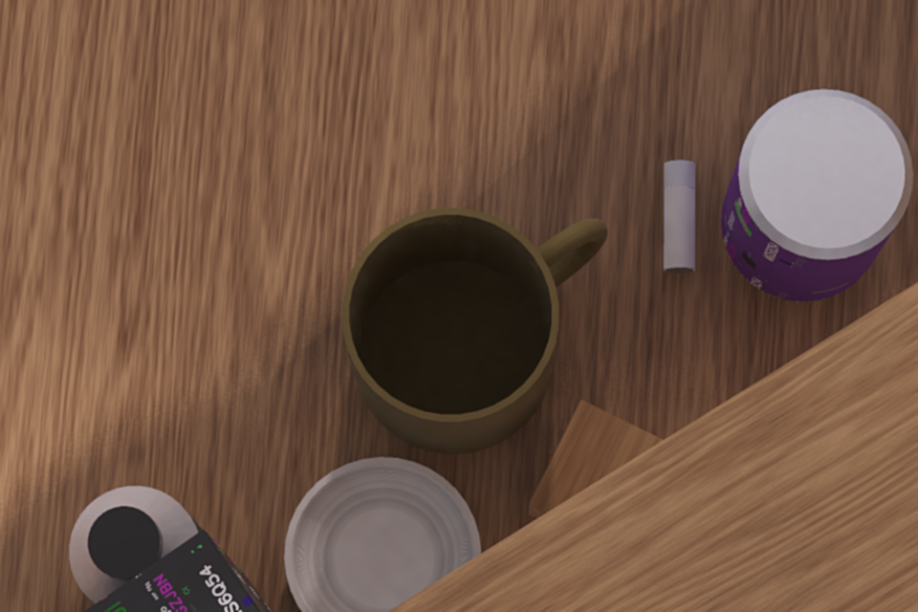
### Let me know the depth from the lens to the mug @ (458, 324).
About 4.6 feet.

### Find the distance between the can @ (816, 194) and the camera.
About 4.2 feet.

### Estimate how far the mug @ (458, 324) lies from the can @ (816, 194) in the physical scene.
About 0.6 feet.

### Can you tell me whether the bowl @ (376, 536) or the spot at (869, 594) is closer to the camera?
The spot at (869, 594).

